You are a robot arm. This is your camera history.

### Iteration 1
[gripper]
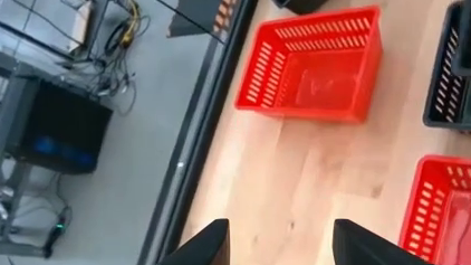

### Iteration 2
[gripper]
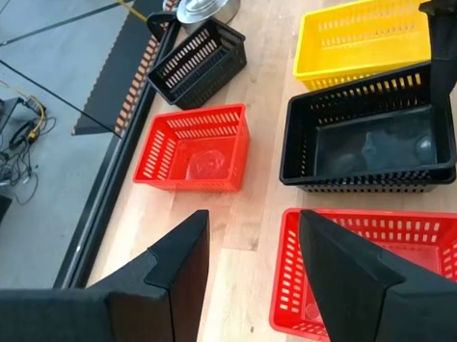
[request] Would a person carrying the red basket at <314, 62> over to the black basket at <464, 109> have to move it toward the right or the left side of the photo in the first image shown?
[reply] Right.
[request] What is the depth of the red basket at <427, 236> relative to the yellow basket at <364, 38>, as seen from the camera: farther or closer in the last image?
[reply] Closer.
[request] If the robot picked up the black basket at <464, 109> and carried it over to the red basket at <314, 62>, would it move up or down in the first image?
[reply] Up.
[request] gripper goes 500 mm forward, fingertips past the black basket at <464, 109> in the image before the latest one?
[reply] Yes.
